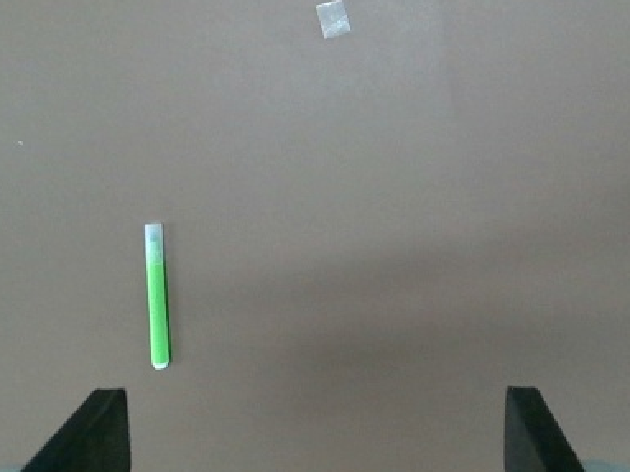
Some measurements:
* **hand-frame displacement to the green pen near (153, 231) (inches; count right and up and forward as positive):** (-6.9, -1.5, 16.0)
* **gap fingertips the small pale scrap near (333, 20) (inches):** 17.1
